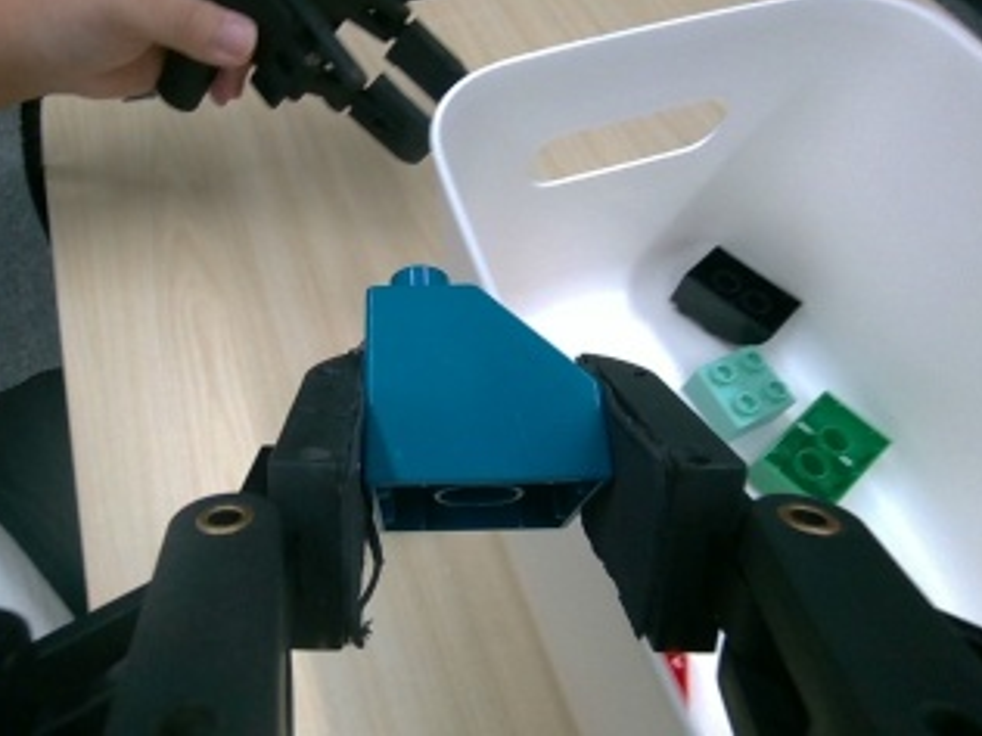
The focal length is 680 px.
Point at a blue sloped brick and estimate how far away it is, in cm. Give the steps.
Pixel: (473, 408)
Opposite edges: (365, 399), (601, 399)
Span in pixels = 601 - 365 = 236 px
Physical span ≈ 3.4 cm
Depth = focal length × physical span / span in pixels = 680 × 3.4 / 236 = 9.8 cm
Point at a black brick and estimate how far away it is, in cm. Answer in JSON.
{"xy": [734, 296], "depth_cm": 31.0}
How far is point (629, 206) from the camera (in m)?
0.29
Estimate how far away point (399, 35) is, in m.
0.33
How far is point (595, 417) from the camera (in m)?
0.09
